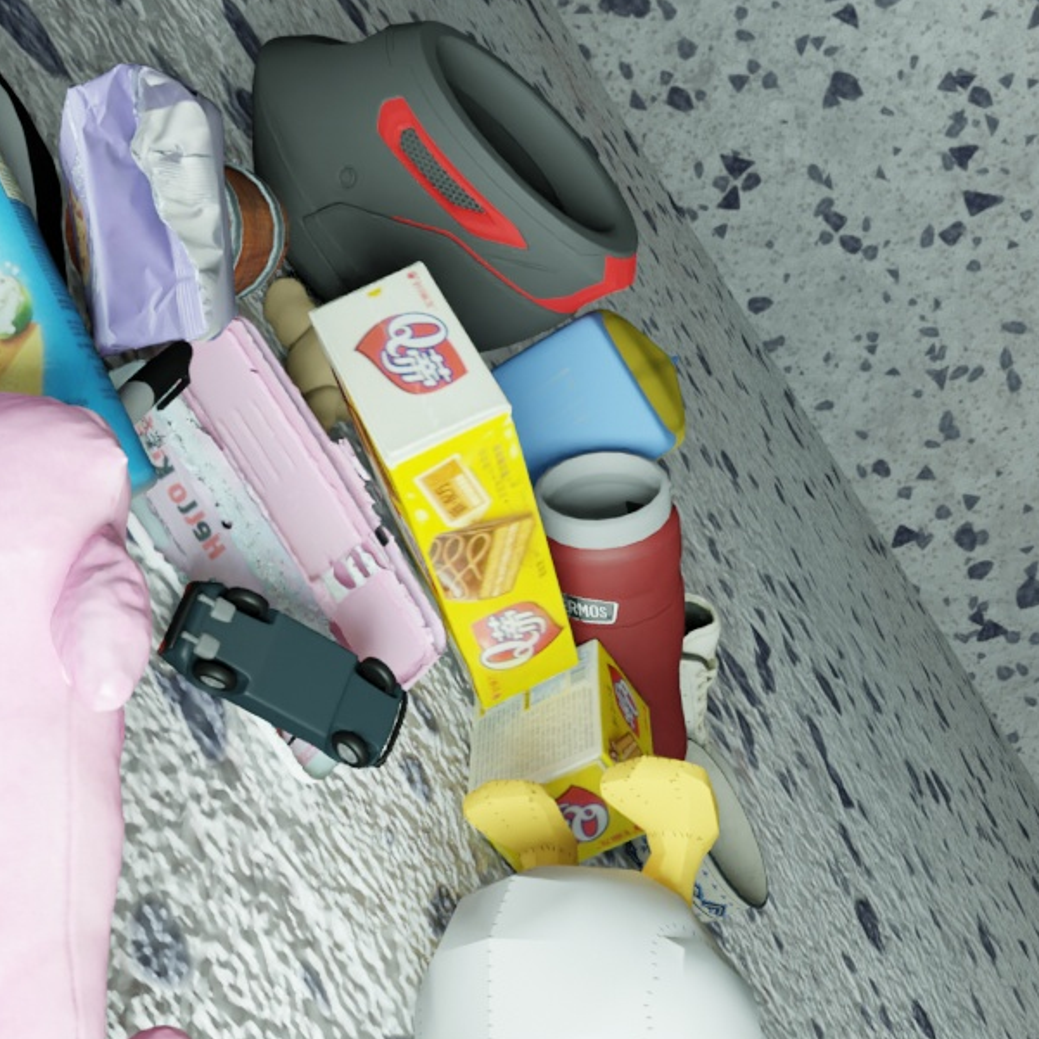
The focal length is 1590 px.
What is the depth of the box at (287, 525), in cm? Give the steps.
Endpoints: (192, 347), (435, 664)
Physical size: about 18.5 cm
Apparent size = sqrt((435 - 192)^2 + (664 - 347)^2) = 399 px
Distance = focal length * physical size / apparent size = 1590 * 18.5 / 399 = 73.7 cm
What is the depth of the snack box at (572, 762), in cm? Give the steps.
Endpoints: (473, 789), (631, 683)
Physical size: about 10.3 cm
Apparent size = sqrt((631 - 473)^2 + (789 - 683)^2) = 190 px
Distance = focal length * physical size / apparent size = 1590 * 10.3 / 190 = 86.2 cm
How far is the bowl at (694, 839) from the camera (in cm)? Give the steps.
Endpoints: (655, 757), (718, 916)
Physical size: about 10.9 cm
Apparent size = sqrt((718 - 655)^2 + (916 - 757)^2) = 171 px
Distance = focal length * physical size / apparent size = 1590 * 10.9 / 171 = 101.4 cm
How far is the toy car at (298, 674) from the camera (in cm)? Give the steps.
Endpoints: (174, 610), (398, 733)
Physical size: about 10.6 cm
Apparent size = sqrt((398 - 174)^2 + (733 - 610)^2) = 256 px
Distance = focal length * physical size / apparent size = 1590 * 10.6 / 256 = 65.8 cm
